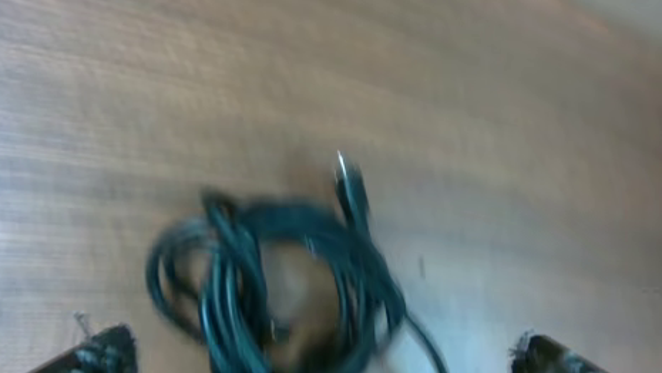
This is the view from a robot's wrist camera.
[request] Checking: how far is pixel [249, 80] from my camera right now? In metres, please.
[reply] Somewhere near 0.255 m.
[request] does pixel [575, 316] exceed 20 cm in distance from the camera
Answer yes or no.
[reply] yes
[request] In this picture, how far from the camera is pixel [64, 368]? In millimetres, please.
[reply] Roughly 72 mm from the viewpoint.
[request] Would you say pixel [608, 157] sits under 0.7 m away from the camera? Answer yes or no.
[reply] yes
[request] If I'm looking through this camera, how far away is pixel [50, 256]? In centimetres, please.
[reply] I'd say 19.9 cm.
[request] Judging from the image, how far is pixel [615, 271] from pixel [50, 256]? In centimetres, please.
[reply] Roughly 39.3 cm in a straight line.
